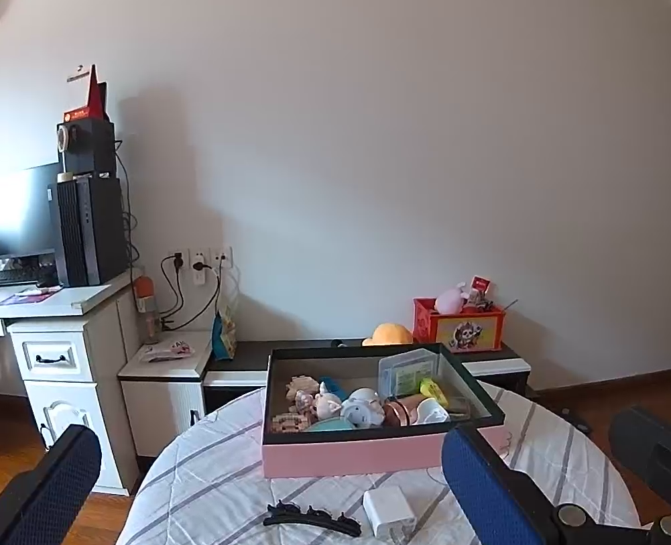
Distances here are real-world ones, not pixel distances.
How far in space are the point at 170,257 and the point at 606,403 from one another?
7.572 feet

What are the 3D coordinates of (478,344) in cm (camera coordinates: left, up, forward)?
(-57.3, -26.9, 154.8)

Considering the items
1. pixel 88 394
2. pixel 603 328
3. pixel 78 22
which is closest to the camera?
pixel 88 394

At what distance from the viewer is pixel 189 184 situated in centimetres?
152.1

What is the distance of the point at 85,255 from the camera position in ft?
3.933

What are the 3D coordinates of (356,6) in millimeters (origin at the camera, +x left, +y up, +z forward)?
(-132, 1118, 1479)

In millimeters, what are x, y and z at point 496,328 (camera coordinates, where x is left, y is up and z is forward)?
(-645, -206, 1545)

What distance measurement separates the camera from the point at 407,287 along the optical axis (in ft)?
5.561

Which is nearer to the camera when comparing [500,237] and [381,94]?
[381,94]

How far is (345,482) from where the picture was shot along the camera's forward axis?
0.408 m

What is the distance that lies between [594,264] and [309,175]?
1.463 meters

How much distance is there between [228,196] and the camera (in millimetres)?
1549

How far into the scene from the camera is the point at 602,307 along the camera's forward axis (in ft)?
6.030

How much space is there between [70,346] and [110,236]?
452mm

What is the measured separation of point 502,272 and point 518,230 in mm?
199

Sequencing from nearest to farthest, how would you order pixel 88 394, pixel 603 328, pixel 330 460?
pixel 330 460
pixel 88 394
pixel 603 328

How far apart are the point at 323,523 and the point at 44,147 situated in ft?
5.971

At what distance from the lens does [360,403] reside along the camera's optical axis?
0.481 m

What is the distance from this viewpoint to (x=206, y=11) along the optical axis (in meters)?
1.408

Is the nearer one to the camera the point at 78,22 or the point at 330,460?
the point at 330,460

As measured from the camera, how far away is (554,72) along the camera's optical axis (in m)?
1.612

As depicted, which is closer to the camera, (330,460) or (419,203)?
(330,460)

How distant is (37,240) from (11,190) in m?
0.255
